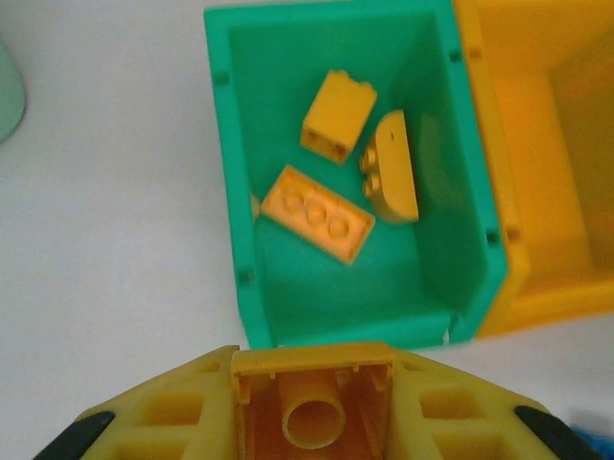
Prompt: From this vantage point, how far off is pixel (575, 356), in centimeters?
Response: 24.9 cm

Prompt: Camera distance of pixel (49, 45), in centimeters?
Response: 23.9 cm

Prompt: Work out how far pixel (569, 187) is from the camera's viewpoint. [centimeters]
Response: 25.8 cm

